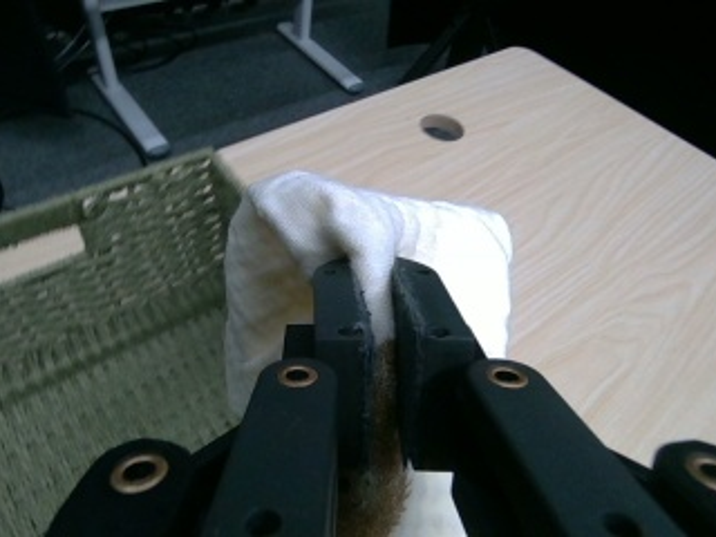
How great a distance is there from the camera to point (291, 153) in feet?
1.56

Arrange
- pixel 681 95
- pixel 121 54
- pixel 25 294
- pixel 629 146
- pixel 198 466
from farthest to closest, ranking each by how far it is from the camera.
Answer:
pixel 121 54
pixel 681 95
pixel 629 146
pixel 25 294
pixel 198 466

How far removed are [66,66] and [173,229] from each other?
158.7 cm

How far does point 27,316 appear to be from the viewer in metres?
0.28

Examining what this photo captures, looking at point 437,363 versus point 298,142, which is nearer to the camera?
point 437,363

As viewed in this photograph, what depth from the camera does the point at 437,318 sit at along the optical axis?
8.4cm

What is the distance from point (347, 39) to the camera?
197.9 cm

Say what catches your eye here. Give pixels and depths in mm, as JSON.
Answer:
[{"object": "cloth", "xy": [303, 240], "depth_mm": 116}]

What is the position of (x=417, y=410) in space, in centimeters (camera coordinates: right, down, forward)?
(1.0, 2.4, 8.1)

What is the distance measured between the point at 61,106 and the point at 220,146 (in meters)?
0.43

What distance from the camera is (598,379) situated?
373 millimetres

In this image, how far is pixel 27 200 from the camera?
1213 mm

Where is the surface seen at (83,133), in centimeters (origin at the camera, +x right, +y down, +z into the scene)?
(-82.8, -40.9, 140.3)

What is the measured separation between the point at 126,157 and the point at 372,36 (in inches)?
46.09

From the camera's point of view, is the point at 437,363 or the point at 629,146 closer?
the point at 437,363

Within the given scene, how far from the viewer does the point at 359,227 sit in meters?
0.11

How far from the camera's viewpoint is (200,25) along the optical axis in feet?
6.18

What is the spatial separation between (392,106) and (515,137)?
5.60 inches
